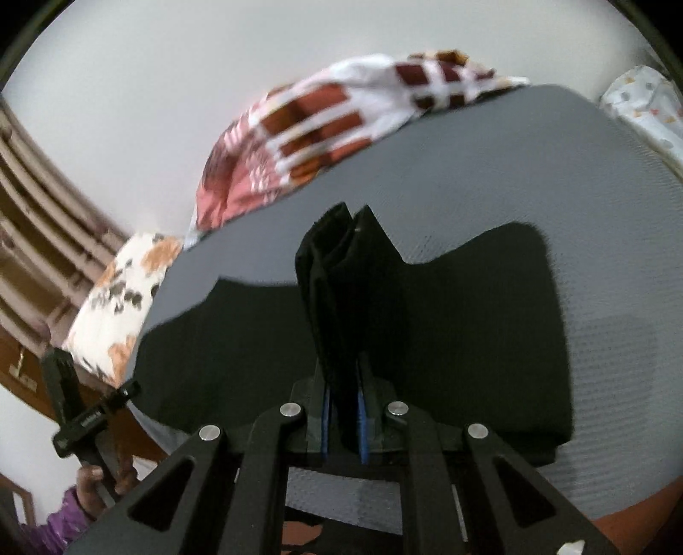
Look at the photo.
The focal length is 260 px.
> Does the pants @ column 470, row 320 lie farther from the camera than the point at column 182, row 126?
Nope
> am i right that the point at column 135, row 167 is further from camera than the point at column 389, row 429
Yep
> How far is the point at column 361, row 135 beyond the point at column 242, row 454 as seen from the camera? Reply in plain English.
Depth-wise, the point at column 361, row 135 exceeds the point at column 242, row 454 by 35.8cm.
> How much more depth does the point at column 220, row 340 have than the point at column 235, row 366? Reply in plain English.
From the viewpoint, the point at column 220, row 340 is farther than the point at column 235, row 366 by approximately 4.4cm.
> Estimate, in the real 3D scene, the distance from the point at column 235, row 366 to the pants @ column 470, row 320. Reply in plain English.
Measured in 3D, the distance from the point at column 235, row 366 to the pants @ column 470, row 320 is 25.0cm.
